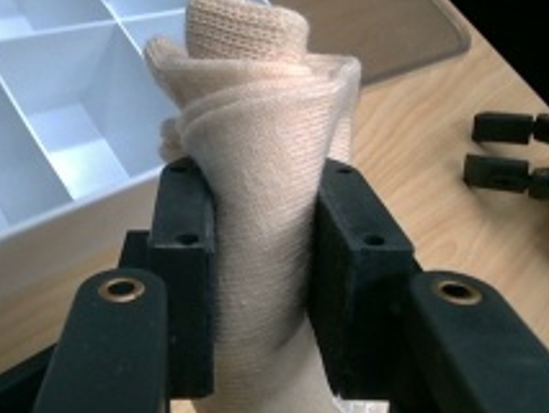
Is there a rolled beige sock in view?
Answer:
Yes.
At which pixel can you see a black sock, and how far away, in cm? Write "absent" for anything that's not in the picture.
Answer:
absent
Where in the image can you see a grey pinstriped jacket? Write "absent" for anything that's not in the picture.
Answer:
absent
